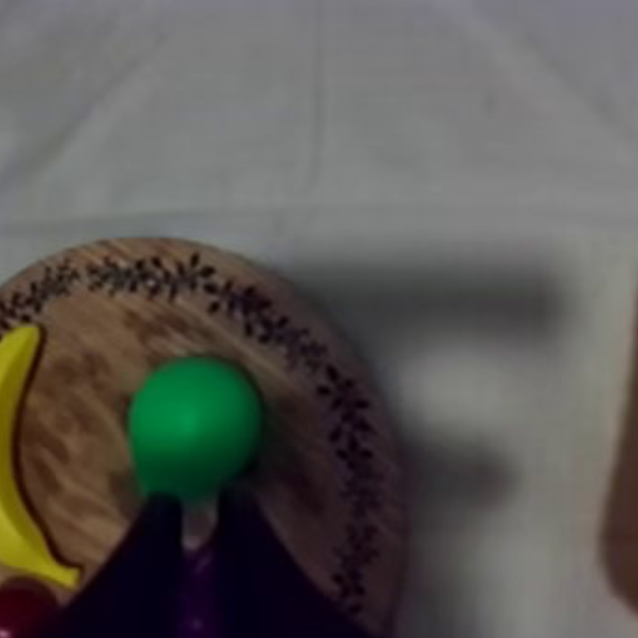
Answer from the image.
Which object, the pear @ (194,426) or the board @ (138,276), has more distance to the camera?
board
